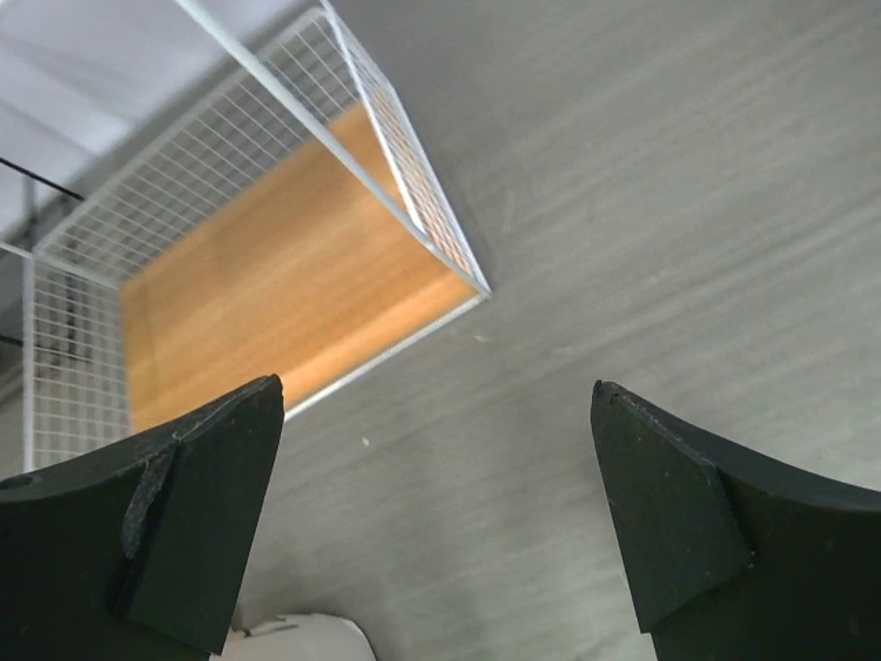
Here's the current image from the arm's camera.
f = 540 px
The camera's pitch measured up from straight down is 29 deg.
